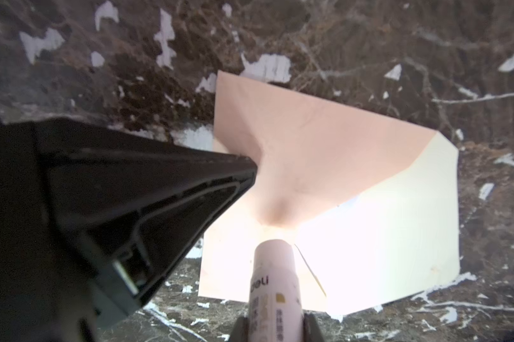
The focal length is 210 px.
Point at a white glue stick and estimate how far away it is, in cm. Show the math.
Pixel: (275, 307)
Endpoints: (249, 307), (301, 307)
Apparent size = 301 - 249 = 52 px
True size ≈ 2.2 cm
Depth = focal length * true size / apparent size = 210 * 2.2 / 52 = 8.9 cm
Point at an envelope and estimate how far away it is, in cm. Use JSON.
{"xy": [354, 191], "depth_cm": 13.0}
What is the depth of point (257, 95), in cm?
10.4
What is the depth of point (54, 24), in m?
0.091
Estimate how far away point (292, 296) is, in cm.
9.3
